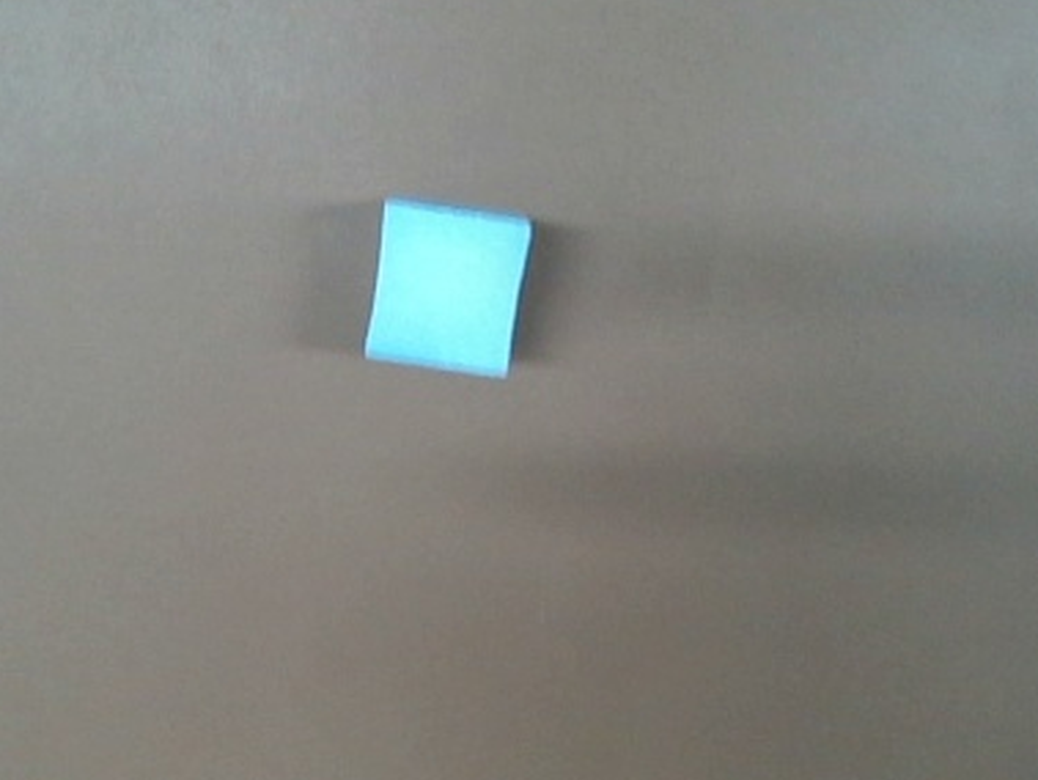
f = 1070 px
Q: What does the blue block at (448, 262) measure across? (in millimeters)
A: It measures about 55 millimeters.
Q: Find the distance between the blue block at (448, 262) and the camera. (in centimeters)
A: About 41.6 centimeters.
